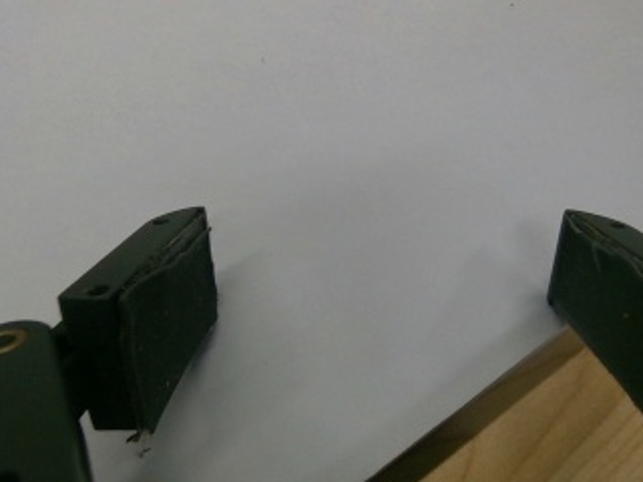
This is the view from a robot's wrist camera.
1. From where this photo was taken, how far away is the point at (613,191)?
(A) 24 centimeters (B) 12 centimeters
(B) 12 centimeters
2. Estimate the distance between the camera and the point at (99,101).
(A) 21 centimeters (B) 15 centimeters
(B) 15 centimeters
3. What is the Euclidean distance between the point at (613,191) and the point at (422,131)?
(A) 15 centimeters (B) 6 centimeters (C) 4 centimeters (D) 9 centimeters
(B) 6 centimeters
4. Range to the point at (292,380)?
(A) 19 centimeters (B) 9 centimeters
(B) 9 centimeters
